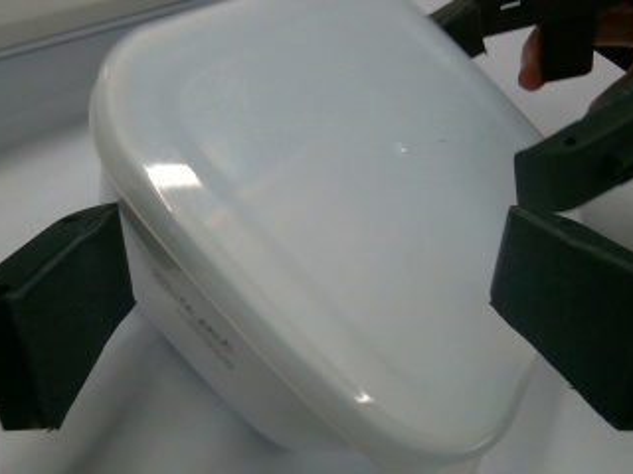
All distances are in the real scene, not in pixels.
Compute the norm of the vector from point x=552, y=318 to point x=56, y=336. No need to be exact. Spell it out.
Three inches.
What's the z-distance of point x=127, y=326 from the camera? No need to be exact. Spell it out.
Five inches.
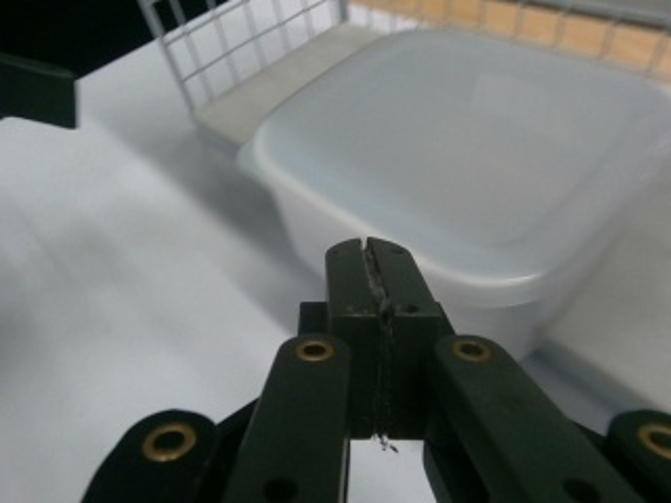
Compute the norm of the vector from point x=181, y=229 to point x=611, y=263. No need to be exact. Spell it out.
Nine inches.
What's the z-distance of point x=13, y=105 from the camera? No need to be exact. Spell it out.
Seven inches.
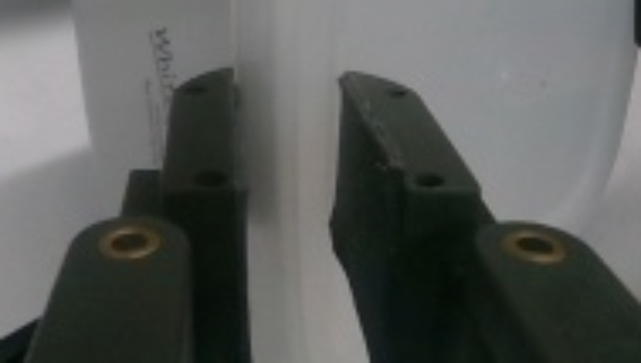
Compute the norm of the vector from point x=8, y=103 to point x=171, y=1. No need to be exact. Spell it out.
Three inches.
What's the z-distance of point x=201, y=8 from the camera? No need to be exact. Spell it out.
Five inches.
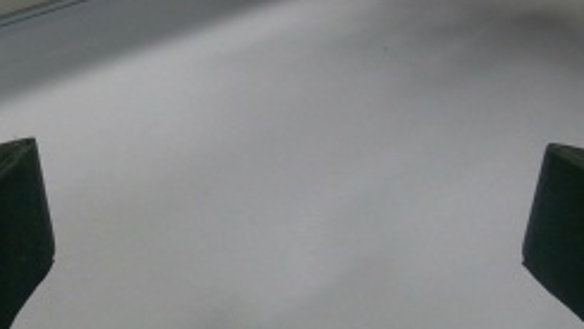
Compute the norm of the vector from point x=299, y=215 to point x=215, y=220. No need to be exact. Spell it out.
One inch.
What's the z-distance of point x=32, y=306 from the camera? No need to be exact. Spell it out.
Five inches.
